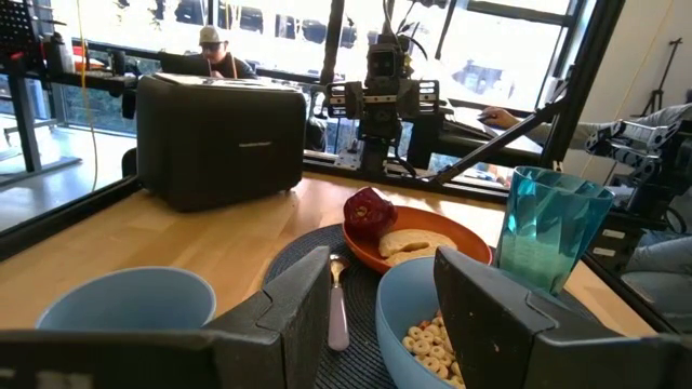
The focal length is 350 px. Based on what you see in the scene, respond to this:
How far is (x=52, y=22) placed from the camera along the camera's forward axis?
187.3 cm

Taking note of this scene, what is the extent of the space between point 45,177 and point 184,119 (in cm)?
282.1

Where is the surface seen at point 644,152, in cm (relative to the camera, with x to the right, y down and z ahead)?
(66.8, -10.2, 78.2)

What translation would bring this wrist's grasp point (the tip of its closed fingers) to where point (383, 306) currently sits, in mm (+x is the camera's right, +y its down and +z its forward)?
(18, 71, 180)

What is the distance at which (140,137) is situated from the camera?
49.9 cm

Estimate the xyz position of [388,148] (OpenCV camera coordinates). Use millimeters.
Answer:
(86, -108, 766)

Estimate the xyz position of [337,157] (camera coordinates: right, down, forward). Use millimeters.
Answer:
(-27, -95, 820)

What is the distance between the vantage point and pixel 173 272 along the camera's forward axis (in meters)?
0.212

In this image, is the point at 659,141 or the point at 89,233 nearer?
the point at 89,233

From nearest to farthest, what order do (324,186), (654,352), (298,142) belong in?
1. (654,352)
2. (298,142)
3. (324,186)

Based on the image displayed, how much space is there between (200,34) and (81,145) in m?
1.690

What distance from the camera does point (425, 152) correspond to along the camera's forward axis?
1086 millimetres

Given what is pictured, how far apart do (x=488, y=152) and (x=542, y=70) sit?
2.862m

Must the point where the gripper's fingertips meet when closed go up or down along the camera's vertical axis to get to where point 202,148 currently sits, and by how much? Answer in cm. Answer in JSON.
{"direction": "up", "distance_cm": 8.6}

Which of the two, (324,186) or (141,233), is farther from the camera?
(324,186)

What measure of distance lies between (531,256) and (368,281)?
0.174 metres

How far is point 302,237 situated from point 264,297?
16.27 inches

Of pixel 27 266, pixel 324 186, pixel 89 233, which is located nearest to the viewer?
pixel 27 266

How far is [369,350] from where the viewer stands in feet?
1.010

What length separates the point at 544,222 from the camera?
1.057 feet

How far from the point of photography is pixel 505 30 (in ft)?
9.604

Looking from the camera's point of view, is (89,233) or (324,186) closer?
(89,233)

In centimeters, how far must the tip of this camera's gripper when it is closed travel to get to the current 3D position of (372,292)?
29.1

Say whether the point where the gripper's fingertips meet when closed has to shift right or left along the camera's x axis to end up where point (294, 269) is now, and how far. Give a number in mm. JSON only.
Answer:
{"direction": "left", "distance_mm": 24}

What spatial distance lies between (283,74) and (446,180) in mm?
2750

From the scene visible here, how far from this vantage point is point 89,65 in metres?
2.021

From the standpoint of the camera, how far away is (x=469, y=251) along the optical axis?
474 millimetres
